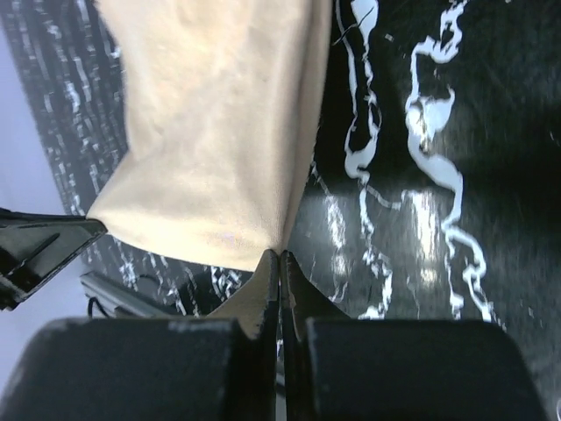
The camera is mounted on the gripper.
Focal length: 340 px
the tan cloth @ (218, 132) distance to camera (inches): 9
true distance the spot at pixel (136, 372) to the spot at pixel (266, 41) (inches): 8
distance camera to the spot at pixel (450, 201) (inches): 7
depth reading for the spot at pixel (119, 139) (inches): 16
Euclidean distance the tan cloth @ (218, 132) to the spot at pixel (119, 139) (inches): 10
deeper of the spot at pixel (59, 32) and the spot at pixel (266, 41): spot at pixel (59, 32)
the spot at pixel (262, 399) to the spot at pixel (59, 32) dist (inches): 21
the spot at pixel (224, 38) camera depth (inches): 8
